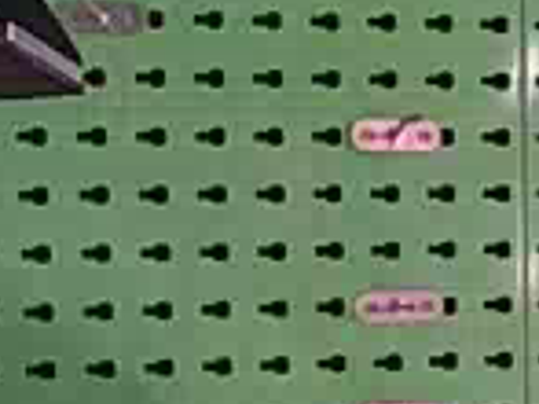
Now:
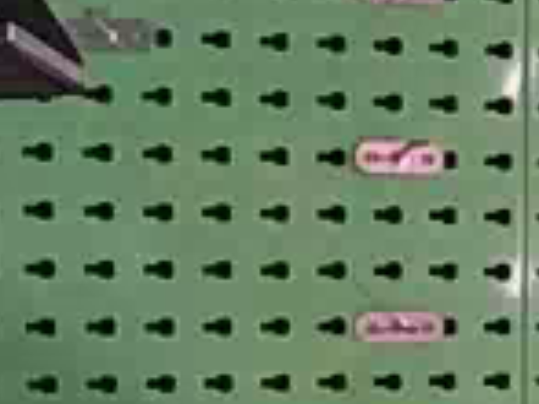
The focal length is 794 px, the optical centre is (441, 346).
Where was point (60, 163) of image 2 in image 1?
[54, 147]
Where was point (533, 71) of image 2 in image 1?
[530, 45]
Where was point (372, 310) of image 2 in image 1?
[371, 290]
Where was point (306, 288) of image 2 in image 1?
[304, 269]
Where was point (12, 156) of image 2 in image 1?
[6, 141]
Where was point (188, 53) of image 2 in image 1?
[180, 34]
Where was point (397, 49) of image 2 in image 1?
[391, 25]
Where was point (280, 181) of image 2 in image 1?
[275, 162]
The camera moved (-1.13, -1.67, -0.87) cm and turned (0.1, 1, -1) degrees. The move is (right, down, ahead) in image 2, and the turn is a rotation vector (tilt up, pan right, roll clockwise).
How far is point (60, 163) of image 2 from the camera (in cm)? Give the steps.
Same point in image 1: (54, 147)
Lens distortion: small
With the camera's turn undone = (54, 147) rotated by (-0.1, -1, 1) degrees = (40, 140)
Shift in y = 140 − 163 = -23 px
Pixels from centre = 140 − 346 = -206 px
Depth = (focal length × move down − pixels from centre × move ahead) ÷ shift = (794 × (-1.67) − (-206) × (-0.87)) ÷ (-23) = (-1325.98 − 179.22) ÷ (-23) = -1505.2 ÷ (-23) = 65.4 cm
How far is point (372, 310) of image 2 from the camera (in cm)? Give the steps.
Same point in image 1: (371, 290)
Lens distortion: small
With the camera's turn undone = (371, 290) rotated by (-0.1, -1, 1) degrees = (358, 290)
Shift in y = 290 − 310 = -20 px
Pixels from centre = 290 − 346 = -56 px
Depth = (focal length × move down − pixels from centre × move ahead) ÷ shift = (794 × (-1.67) − (-56) × (-0.87)) ÷ (-20) = (-1325.98 − 48.72) ÷ (-20) = -1374.7 ÷ (-20) = 68.7 cm
